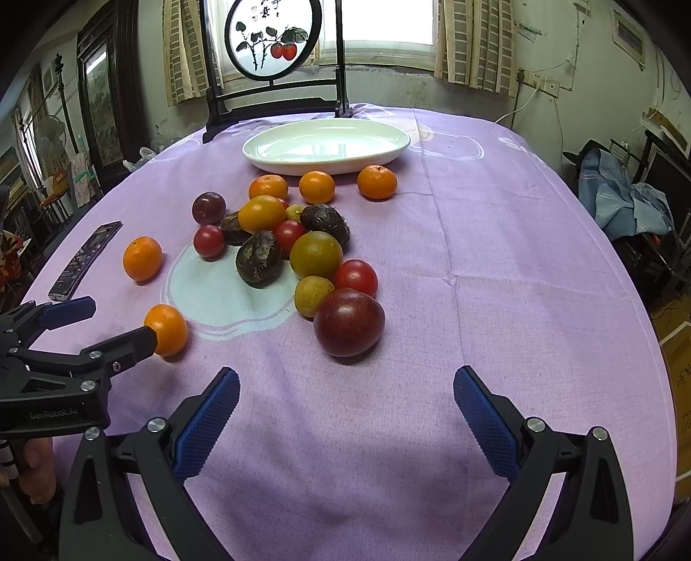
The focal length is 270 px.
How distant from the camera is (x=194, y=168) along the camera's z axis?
38.8cm

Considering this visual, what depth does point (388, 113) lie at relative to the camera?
0.532 m

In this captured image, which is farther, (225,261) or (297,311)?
(225,261)

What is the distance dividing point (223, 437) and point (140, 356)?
0.066 metres

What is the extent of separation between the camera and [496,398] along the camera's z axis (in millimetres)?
79

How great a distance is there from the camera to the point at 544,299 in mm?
179

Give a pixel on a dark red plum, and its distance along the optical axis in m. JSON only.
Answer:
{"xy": [349, 322], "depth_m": 0.139}

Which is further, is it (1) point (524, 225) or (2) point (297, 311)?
(1) point (524, 225)

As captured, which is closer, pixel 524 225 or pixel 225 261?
pixel 225 261

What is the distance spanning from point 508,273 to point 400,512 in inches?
7.78

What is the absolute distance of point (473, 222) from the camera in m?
0.248

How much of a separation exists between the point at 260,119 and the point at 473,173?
1.801 ft

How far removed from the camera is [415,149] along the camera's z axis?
376 millimetres

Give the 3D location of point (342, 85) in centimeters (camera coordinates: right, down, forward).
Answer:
(-1.0, -45.3, 44.7)

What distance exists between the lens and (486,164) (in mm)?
345

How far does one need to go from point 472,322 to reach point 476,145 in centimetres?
40.4

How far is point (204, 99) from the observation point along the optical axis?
970 millimetres

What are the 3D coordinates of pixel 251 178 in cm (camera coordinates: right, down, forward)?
(-13.4, -16.1, 33.0)

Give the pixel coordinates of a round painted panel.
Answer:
(276, 39)
